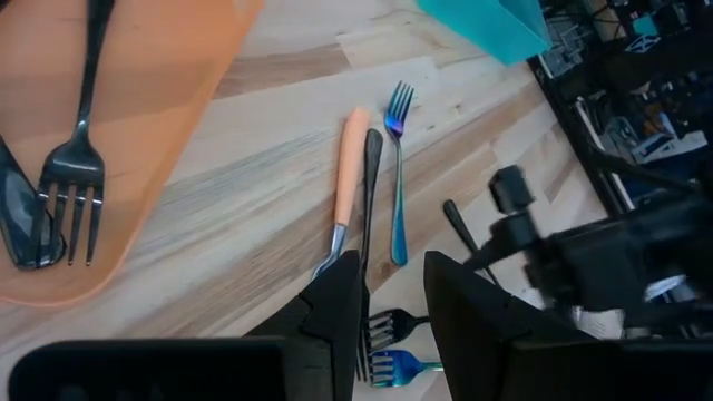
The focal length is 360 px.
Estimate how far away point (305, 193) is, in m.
0.266
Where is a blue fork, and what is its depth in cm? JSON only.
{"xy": [397, 367], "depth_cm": 26.2}
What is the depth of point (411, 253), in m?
0.316
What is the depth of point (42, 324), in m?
0.157
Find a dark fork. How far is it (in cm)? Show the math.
Location: (392, 323)
Edges: (390, 310), (402, 339)
Span in pixels = sqrt((402 - 390)^2 + (339 - 310)^2) = 31 px
Physical span: about 2.4 cm
Distance = focal length * physical span / span in pixels = 360 * 2.4 / 31 = 27.9 cm
